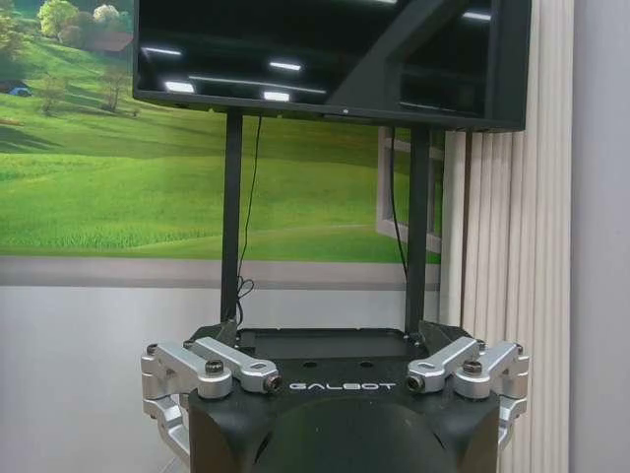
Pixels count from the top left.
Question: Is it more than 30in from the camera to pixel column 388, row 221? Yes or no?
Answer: yes

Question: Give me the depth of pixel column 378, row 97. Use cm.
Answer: ~92.0cm

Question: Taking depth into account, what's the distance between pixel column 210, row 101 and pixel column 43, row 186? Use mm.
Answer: ~573mm

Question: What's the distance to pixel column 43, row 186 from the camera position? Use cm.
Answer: ~105.6cm

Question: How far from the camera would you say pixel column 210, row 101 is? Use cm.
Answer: ~85.9cm

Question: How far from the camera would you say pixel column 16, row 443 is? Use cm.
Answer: ~107.1cm

